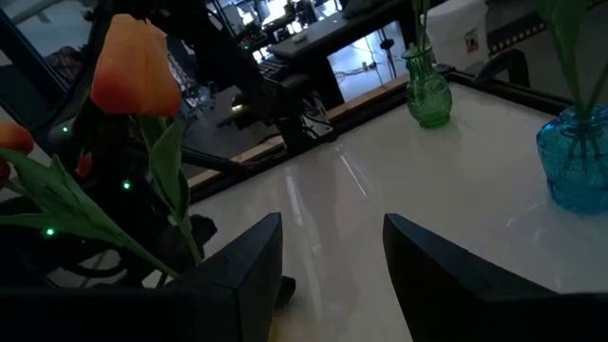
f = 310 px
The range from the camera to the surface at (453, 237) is 34.1 centimetres.
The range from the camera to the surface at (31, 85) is 284.5 centimetres.
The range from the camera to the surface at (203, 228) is 42.5 centimetres.
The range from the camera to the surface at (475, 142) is 46.3 centimetres.
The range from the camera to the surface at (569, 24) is 19.9 centimetres.
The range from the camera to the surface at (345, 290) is 34.5 centimetres.
